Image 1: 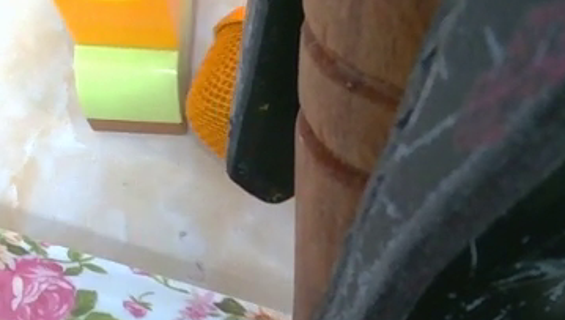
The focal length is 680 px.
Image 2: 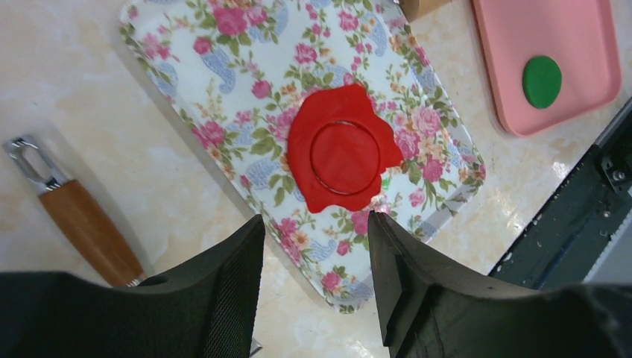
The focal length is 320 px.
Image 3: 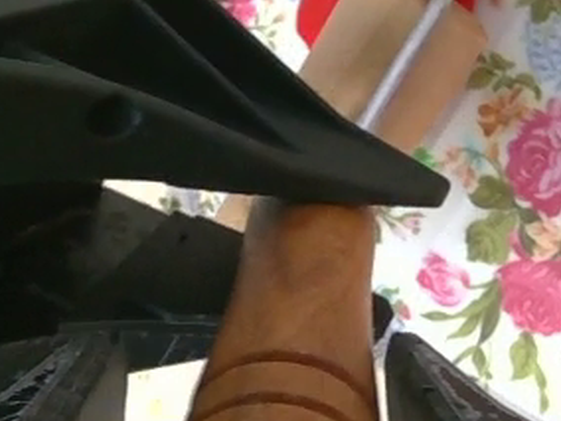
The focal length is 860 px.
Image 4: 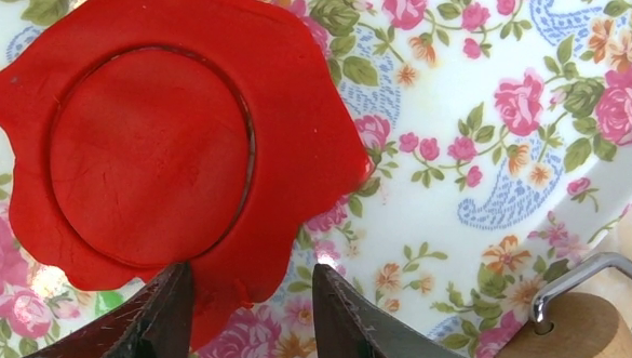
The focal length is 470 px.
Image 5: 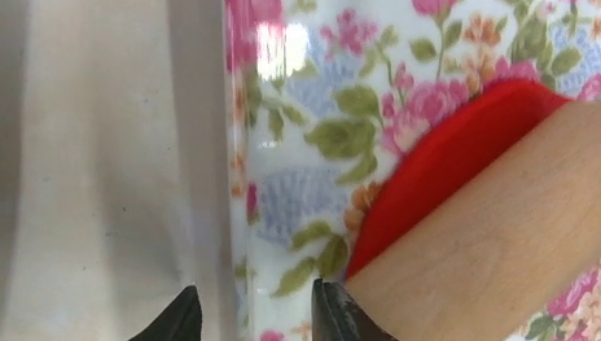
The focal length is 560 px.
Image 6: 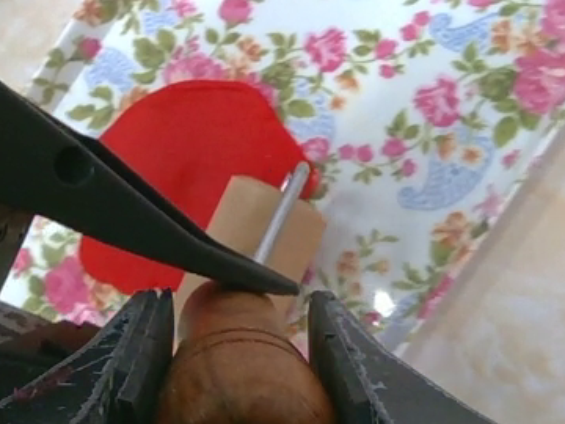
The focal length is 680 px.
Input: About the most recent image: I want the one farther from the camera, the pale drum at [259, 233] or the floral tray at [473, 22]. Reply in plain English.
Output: The floral tray is further.
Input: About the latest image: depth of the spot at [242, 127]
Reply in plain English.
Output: It's roughly 291 millimetres from the lens.
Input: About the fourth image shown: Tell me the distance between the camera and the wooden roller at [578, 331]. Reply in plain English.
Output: The depth is 140 millimetres.
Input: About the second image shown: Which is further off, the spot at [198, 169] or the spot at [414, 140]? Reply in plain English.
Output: The spot at [414, 140], by depth.
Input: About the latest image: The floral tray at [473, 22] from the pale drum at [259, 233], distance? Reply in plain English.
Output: roughly 131 millimetres
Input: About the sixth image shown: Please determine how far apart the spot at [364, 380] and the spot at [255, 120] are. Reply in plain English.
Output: I'd say 206 millimetres.
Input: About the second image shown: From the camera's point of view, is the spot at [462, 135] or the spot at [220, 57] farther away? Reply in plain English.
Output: I think the spot at [462, 135].
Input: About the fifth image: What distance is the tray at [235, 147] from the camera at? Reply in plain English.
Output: 146 millimetres or so.
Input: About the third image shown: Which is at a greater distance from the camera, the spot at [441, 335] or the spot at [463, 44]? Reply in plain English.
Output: The spot at [441, 335] is further.
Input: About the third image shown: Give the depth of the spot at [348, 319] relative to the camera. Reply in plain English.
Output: About 143 millimetres from the camera.
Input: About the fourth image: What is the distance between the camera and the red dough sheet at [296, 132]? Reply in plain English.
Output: I'd say 148 millimetres.
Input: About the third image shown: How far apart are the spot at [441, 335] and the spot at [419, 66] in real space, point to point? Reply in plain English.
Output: 120 millimetres
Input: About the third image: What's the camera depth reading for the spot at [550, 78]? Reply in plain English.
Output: I'd estimate 248 millimetres.
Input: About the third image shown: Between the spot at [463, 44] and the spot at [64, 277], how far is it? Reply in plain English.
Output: I'd say 103 millimetres.
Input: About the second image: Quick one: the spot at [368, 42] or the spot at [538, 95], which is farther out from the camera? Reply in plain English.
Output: Looks like the spot at [538, 95].
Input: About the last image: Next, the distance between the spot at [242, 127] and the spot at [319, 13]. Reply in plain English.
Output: 60 millimetres
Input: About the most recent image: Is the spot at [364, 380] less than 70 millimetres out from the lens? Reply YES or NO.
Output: NO
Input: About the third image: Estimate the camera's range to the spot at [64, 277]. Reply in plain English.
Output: It's about 178 millimetres away.
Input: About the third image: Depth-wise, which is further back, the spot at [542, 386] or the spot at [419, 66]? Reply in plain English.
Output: That's the spot at [542, 386].
